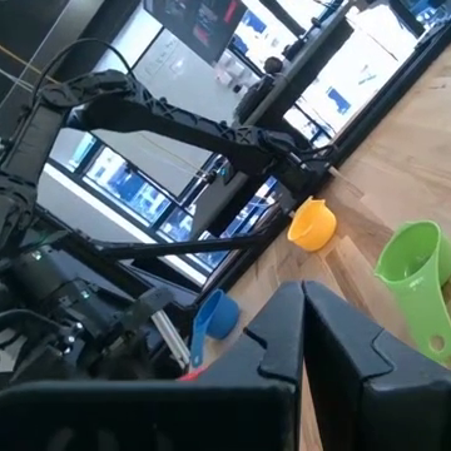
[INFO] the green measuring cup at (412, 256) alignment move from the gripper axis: right 122 millimeters, then down 100 millimeters
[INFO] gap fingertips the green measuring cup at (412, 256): 291 millimeters
